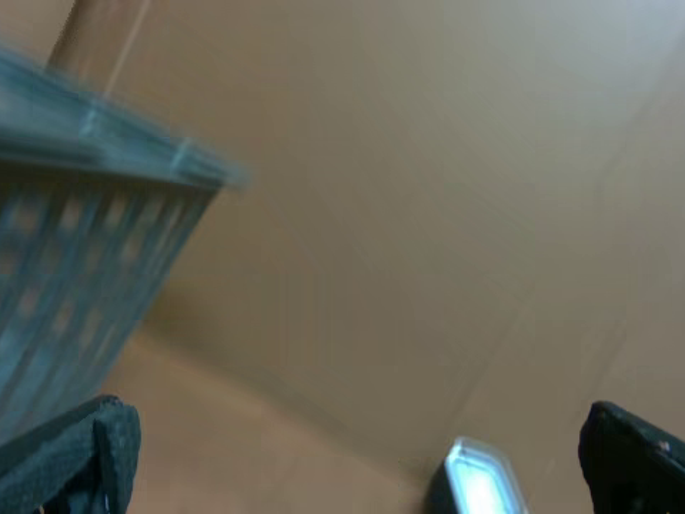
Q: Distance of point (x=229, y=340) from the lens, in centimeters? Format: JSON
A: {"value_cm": 66.9}
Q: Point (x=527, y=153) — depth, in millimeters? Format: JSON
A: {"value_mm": 590}
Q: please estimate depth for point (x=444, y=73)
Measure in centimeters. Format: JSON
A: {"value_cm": 59.3}
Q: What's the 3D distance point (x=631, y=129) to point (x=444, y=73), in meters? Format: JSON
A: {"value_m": 0.246}
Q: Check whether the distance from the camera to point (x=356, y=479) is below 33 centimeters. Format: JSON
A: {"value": false}
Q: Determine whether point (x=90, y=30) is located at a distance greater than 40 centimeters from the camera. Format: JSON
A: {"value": true}
